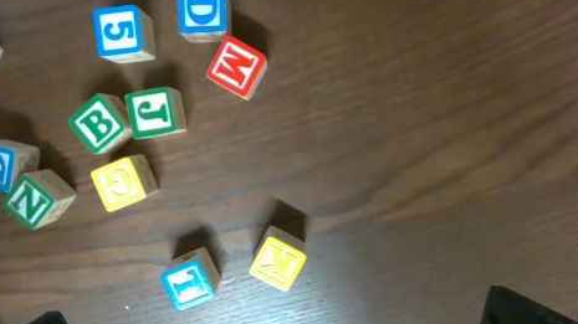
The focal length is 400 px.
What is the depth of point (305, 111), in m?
0.291
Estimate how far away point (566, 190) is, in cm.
28.9
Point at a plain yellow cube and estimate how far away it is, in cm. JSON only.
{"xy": [124, 181], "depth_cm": 27.3}
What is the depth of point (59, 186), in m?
0.294
